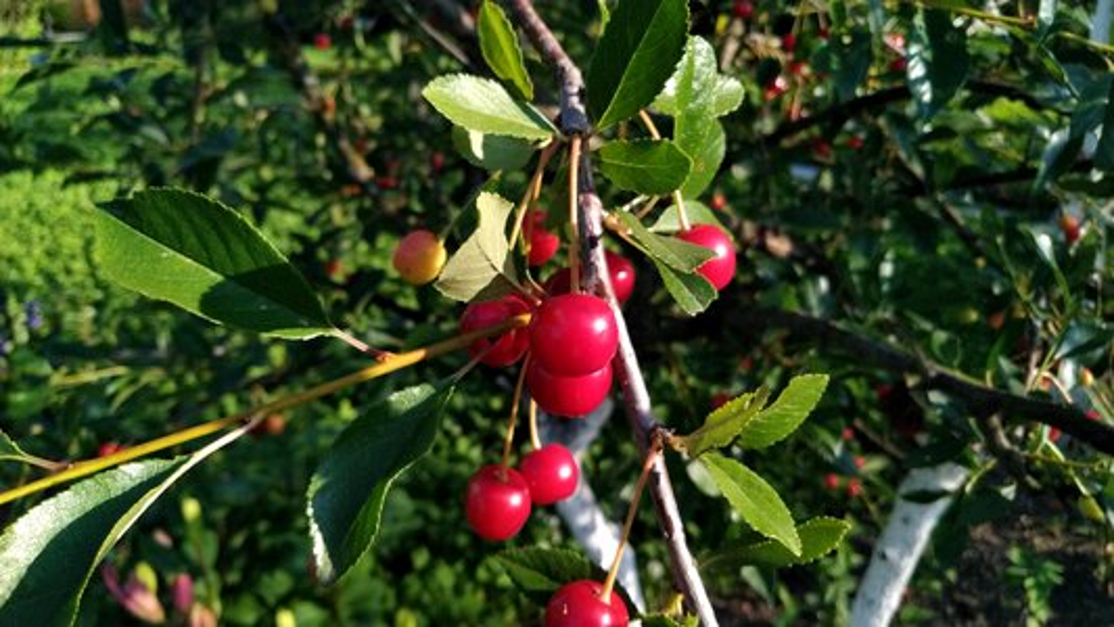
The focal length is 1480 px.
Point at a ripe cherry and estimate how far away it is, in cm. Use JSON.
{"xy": [615, 274], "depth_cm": 34.2}
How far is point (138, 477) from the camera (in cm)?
27.1
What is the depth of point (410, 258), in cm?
35.6
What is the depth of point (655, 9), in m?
0.273
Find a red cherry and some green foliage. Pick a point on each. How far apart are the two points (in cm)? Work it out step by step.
Red cherry: at (573, 335), depth ~ 26.6 cm
Green foliage: at (205, 264), depth ~ 28.4 cm
Difference across the image ~ 7.2 cm
Depth difference = 28.4 - 26.6 = 1.8 cm
Distance = sqrt(difference across the image**2 + depth difference**2) = sqrt(7.2**2 + 1.8**2) = 7.4 cm
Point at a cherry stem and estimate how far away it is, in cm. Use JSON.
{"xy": [630, 517], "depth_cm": 27.2}
